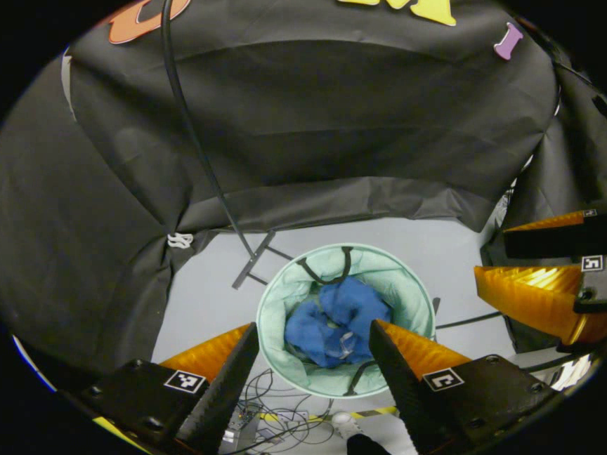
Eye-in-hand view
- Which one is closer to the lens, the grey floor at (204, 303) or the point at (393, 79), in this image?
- the point at (393, 79)
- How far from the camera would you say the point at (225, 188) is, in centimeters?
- 75.7 centimeters
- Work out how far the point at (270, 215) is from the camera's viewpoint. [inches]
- 35.3 inches
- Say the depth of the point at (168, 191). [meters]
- 0.728 meters
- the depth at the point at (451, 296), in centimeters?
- 82.3 centimeters
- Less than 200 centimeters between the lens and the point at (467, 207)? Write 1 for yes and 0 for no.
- 1
